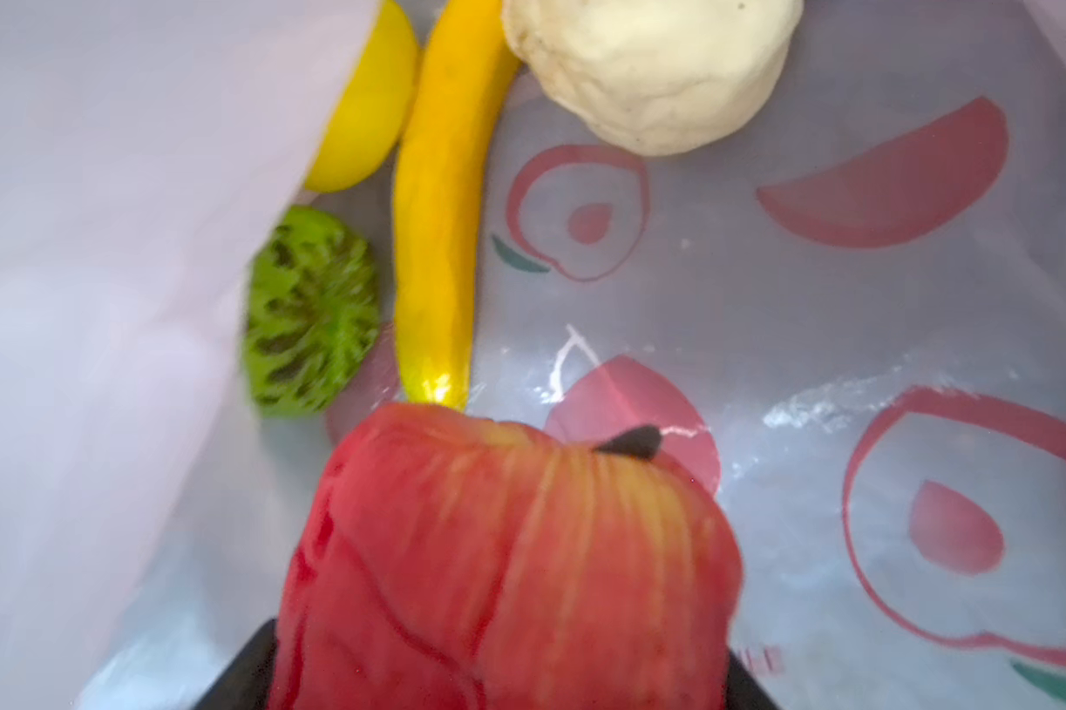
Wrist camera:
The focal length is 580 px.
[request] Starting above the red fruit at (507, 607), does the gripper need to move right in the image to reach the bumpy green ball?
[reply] No
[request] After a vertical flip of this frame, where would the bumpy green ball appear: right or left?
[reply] Left
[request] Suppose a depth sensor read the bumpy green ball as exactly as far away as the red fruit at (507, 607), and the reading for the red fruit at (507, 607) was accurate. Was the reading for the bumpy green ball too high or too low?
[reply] Too low
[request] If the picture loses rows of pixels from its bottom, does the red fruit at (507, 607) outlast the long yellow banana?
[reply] No
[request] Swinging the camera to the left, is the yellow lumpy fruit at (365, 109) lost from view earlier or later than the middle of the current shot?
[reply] Later
